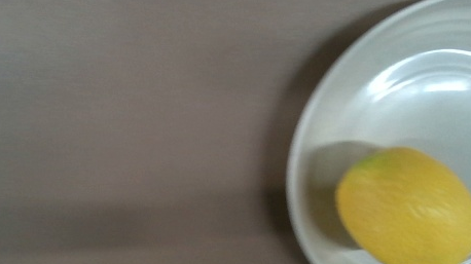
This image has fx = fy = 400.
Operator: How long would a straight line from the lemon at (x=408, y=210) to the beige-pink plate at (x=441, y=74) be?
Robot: 9.0 cm
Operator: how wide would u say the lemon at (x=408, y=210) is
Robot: 7.8 cm
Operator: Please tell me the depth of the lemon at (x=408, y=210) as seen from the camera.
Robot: 20.5 cm
